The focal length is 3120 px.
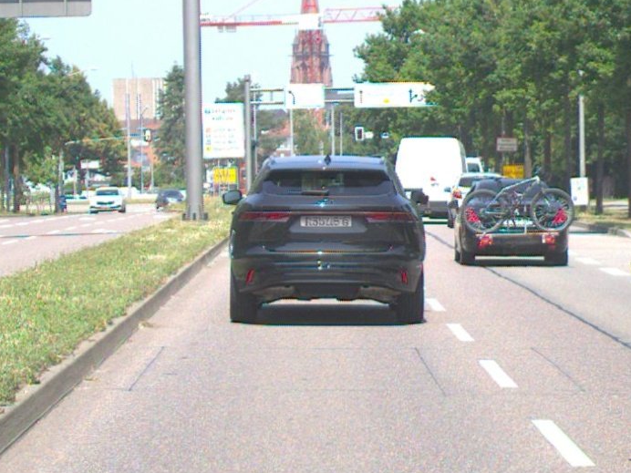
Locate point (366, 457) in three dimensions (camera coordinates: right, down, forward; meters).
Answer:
(0.26, 1.15, 16.37)

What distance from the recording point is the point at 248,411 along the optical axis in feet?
63.7

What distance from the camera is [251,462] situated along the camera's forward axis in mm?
16064

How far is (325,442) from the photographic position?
17.3m

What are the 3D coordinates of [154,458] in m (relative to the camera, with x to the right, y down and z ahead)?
(-0.84, 1.15, 16.24)

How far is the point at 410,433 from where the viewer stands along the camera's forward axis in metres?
18.0

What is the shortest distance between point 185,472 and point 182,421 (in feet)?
10.6

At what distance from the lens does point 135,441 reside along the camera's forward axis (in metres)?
17.3

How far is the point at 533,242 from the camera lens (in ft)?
161

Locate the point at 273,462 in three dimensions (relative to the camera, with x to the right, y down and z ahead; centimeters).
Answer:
(-22, 116, 1609)

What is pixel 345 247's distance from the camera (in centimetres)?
2960

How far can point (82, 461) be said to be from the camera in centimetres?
1610

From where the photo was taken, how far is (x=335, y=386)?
21598 mm
